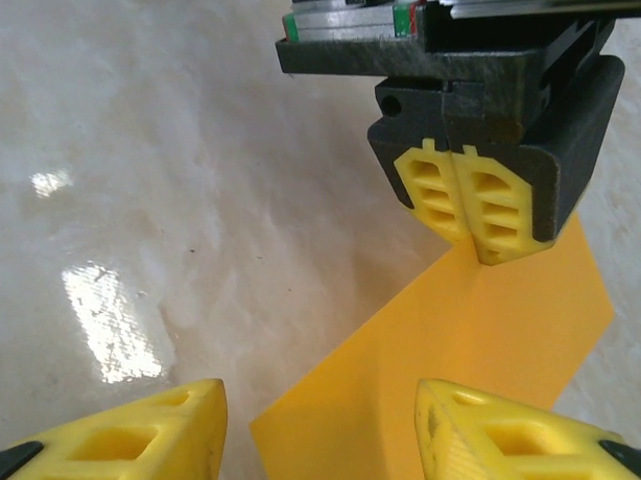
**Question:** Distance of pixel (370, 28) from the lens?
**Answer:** Roughly 9.3cm from the viewpoint.

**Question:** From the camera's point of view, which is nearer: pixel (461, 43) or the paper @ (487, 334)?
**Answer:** Pixel (461, 43).

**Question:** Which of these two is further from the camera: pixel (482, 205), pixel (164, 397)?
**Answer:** Pixel (482, 205) is further.

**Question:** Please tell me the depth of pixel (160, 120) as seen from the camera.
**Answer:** Depth: 15.7cm.

